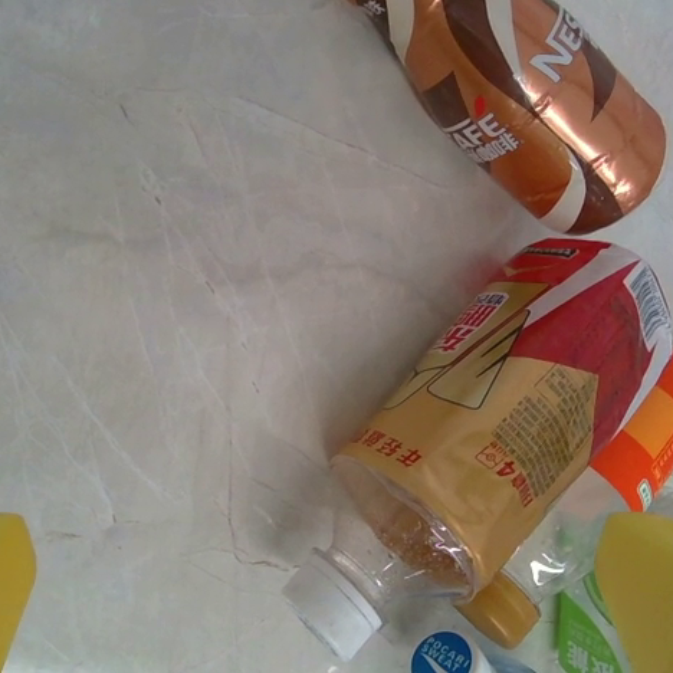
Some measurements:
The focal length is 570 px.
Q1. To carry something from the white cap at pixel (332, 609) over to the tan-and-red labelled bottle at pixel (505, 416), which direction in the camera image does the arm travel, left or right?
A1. right

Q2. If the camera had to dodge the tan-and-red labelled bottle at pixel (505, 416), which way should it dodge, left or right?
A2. left

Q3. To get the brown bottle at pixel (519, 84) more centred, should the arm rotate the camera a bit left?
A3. no

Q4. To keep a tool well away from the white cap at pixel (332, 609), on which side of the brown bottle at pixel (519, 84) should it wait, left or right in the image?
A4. right

